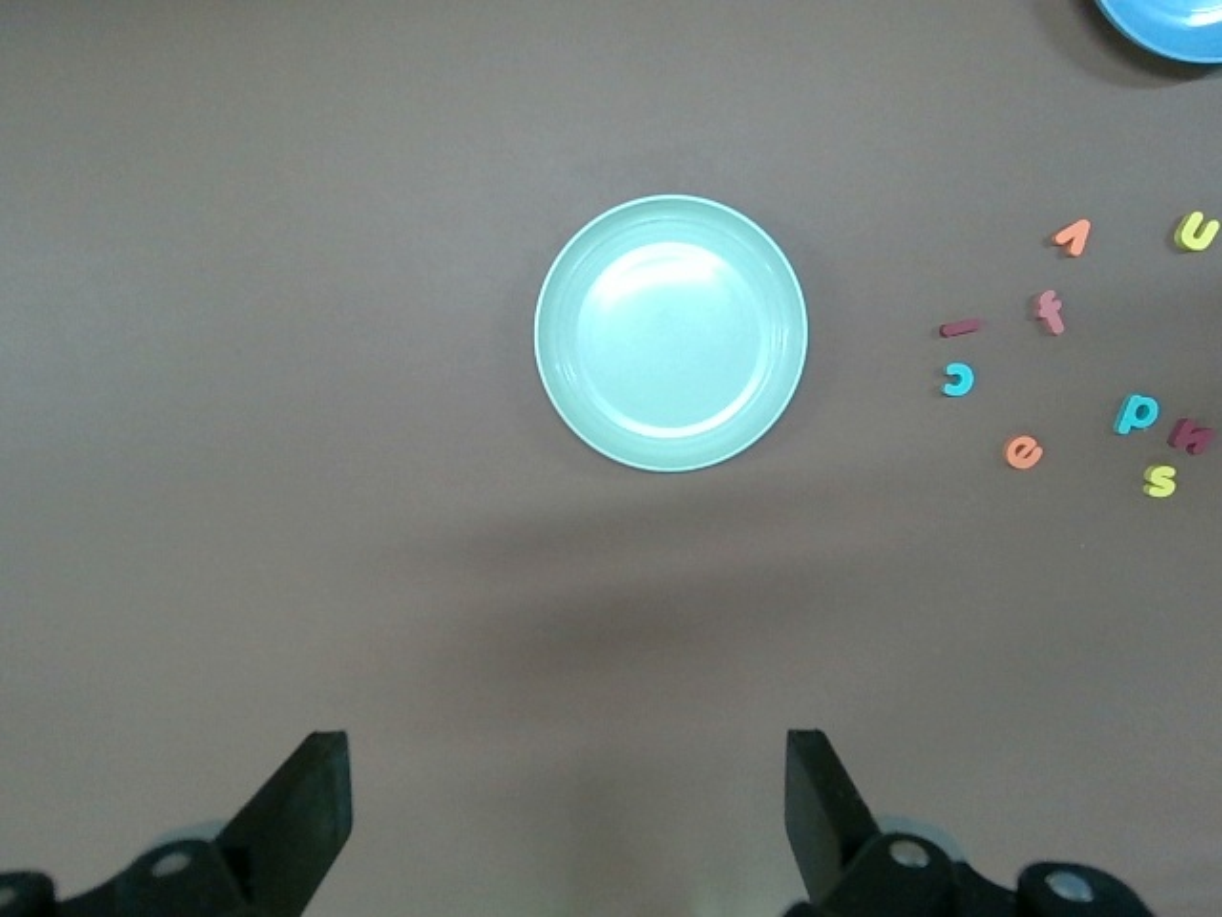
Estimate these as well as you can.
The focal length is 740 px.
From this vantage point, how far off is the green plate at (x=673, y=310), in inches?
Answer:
About 21.6 in.
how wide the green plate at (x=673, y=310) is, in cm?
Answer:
About 19.6 cm.
